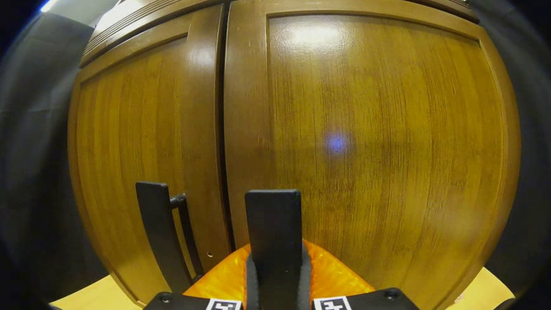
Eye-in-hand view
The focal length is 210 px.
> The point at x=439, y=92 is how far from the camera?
approximately 109 mm
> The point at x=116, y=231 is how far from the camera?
approximately 180 mm
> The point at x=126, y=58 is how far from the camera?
approximately 158 mm
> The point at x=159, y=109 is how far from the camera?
approximately 155 mm
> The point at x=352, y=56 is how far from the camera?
approximately 122 mm
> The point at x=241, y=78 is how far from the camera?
approximately 136 mm
